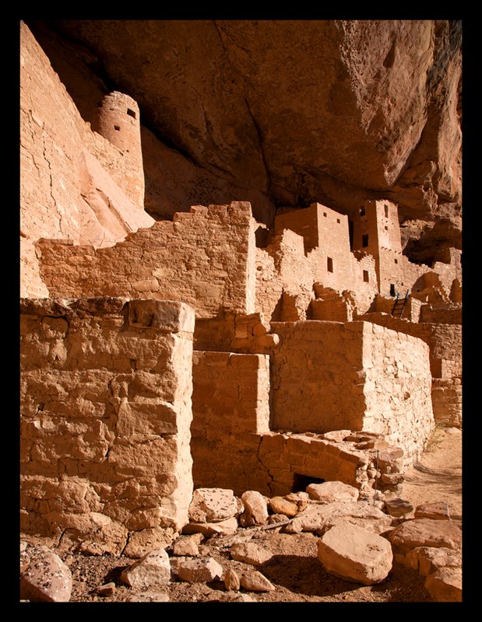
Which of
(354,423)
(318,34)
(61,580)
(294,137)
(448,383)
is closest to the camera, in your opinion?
(61,580)

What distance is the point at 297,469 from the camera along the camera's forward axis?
15.1 ft

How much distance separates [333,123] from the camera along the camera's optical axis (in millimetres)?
15594

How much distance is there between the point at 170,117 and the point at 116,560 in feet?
51.0

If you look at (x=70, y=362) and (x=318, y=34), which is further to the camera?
(x=318, y=34)

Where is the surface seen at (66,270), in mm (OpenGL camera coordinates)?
(-2601, 609, -5879)

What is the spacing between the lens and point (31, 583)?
193cm

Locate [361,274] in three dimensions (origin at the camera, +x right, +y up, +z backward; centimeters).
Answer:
(563, 169, -1841)

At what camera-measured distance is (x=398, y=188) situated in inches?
801

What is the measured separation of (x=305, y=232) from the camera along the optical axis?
16.4 metres

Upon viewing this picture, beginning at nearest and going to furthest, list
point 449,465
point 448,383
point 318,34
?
point 449,465, point 448,383, point 318,34

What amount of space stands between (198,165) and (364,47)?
24.2 ft

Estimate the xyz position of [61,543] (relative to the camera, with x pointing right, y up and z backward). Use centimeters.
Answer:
(-111, -143, -243)

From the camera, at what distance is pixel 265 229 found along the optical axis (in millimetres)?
16562

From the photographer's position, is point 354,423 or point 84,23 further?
point 84,23

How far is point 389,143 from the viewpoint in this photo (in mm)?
16875

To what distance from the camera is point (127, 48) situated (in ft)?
42.5

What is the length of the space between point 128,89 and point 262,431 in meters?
14.0

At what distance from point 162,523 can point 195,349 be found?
3.35 meters

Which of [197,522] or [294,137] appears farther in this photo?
[294,137]

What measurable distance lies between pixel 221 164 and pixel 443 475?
14.7 meters

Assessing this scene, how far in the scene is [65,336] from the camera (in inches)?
104

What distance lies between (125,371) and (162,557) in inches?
43.4
